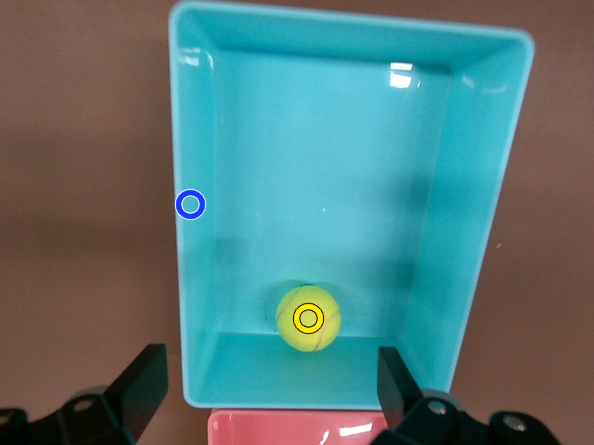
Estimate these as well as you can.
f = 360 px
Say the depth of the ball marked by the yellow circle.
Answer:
Depth: 34.2 cm.
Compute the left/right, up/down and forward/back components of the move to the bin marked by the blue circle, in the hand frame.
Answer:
To get to the bin marked by the blue circle: 7.4 cm to the left, 6.1 cm up and 12.9 cm forward.
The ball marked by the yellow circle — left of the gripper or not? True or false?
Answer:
False
